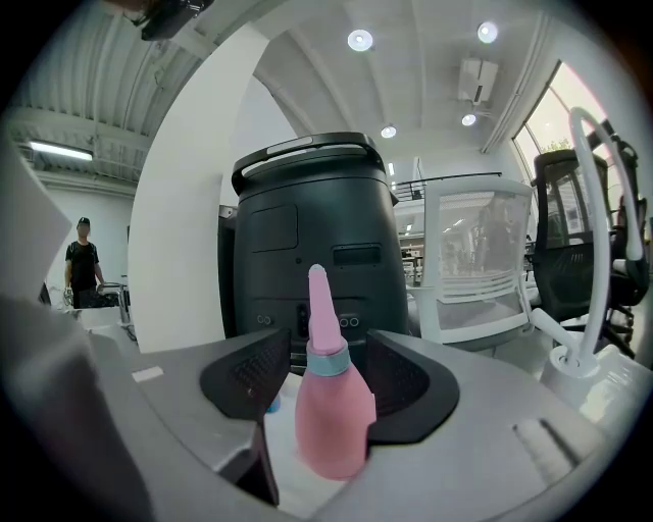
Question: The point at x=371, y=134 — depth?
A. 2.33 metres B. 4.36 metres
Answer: B

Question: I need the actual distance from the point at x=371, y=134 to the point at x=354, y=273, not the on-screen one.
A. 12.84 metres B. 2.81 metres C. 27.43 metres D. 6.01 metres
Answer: D

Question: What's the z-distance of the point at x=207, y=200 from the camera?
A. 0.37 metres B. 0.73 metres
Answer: A

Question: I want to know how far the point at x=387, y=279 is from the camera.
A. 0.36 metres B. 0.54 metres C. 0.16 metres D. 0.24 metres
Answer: A

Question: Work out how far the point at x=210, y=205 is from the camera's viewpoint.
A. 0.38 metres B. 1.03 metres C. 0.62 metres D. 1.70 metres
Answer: A

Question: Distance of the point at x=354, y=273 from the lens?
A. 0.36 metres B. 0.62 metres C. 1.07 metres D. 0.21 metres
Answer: A

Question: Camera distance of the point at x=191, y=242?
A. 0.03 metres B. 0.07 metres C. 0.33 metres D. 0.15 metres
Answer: C

